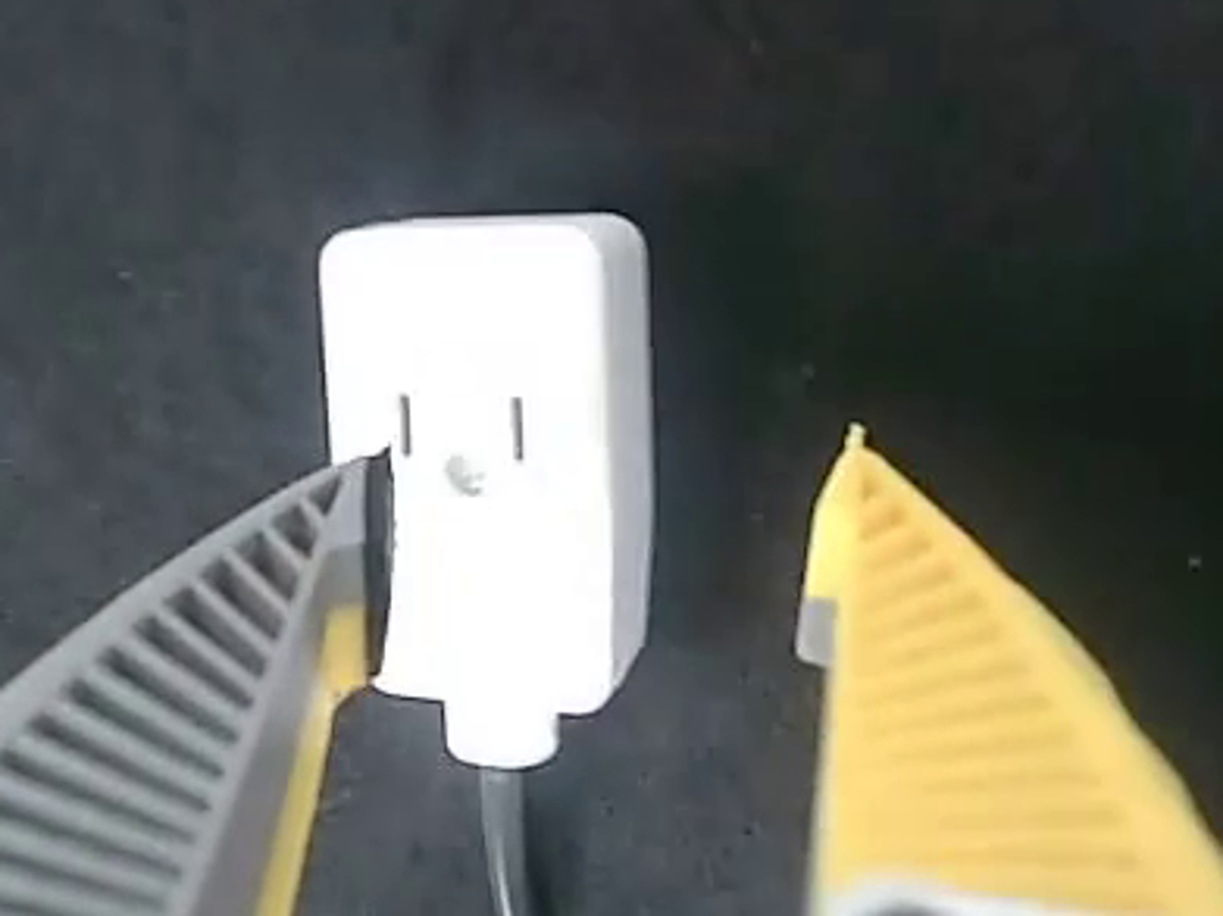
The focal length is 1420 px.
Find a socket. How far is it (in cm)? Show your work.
Pixel: (489, 454)
Edges: (481, 221), (500, 768)
Apparent span = sqrt((500 - 481)^2 + (768 - 221)^2) = 547 px
Physical span: about 5.7 cm
Distance = focal length * physical span / apparent span = 1420 * 5.7 / 547 = 14.8 cm
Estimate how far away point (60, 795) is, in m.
0.087
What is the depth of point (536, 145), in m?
0.164
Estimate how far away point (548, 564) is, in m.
0.139
